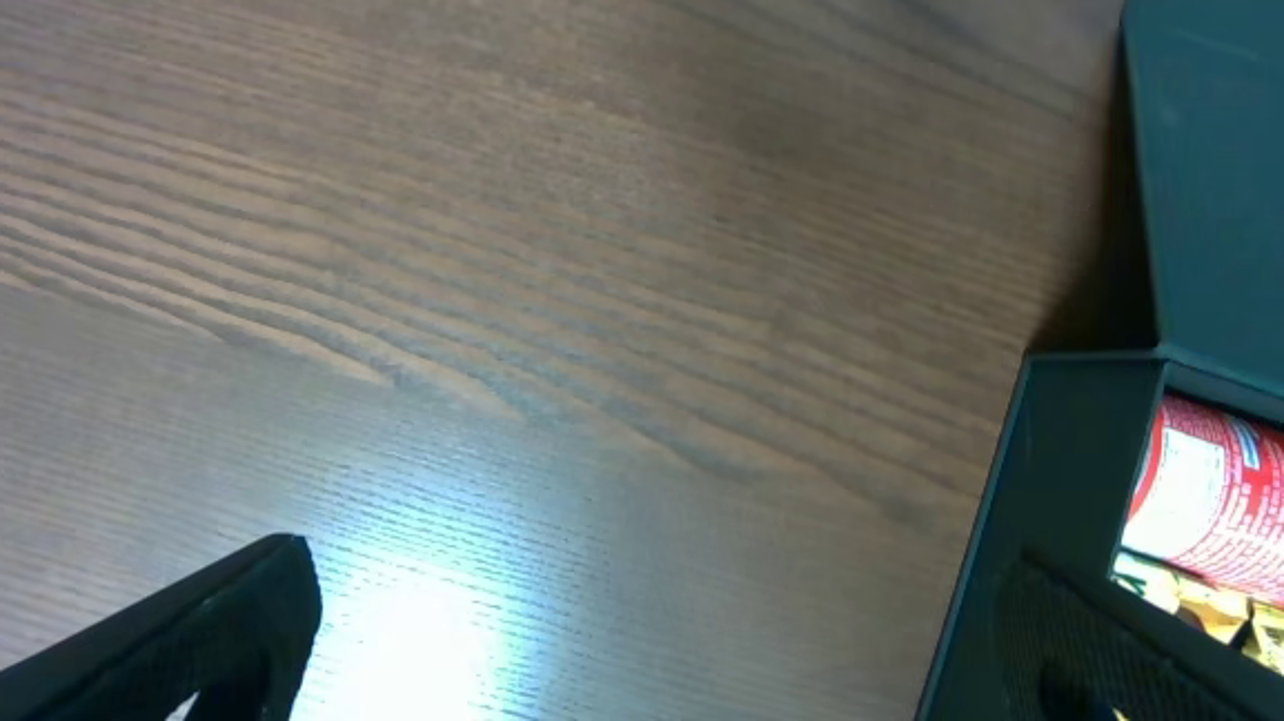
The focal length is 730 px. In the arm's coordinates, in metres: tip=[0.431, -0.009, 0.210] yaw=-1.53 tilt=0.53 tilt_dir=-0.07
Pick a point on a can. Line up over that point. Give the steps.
Can: pixel (1247, 490)
Going straight down, the gripper lands at: (615, 434)
Error right in the picture ~ 0.226 m
Error up in the picture ~ -0.014 m
Picture right, in the arm's axes = (cos(yaw), sin(yaw)) = (cos(-1.53), sin(-1.53)) = (0.041, -0.999)
Picture up, in the arm's axes = (-sin(yaw), cos(yaw)) = (0.999, 0.041)
Move = error right * picture right + error up * picture up = 0.226 * (0.041, -0.999) + (-0.014) * (0.999, 0.041) = (-0.005, -0.226) m
Goal = tip + move = (0.431, -0.009) + (-0.005, -0.226) = (0.426, -0.235) m
Distance to move = sqrt((-0.005)**2 + (-0.226)**2) = 0.226 m
Lined up already (within 0.02 m)? 0.226 >= 0.02, so no
